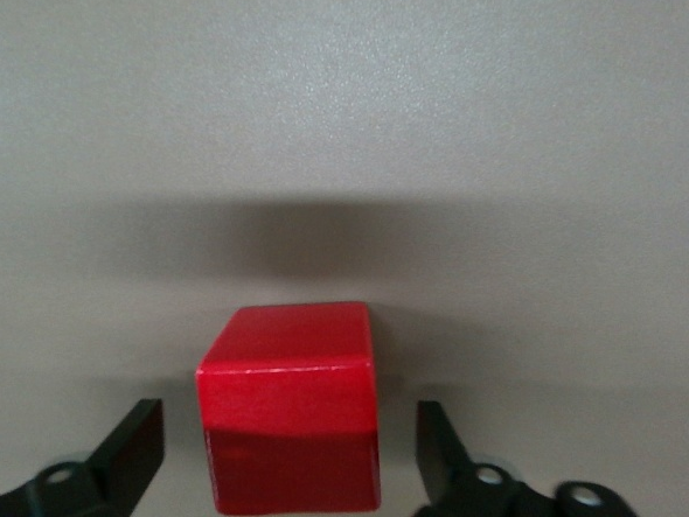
Wrist camera view: which way, up or down, to aim the gripper at the red block?

up

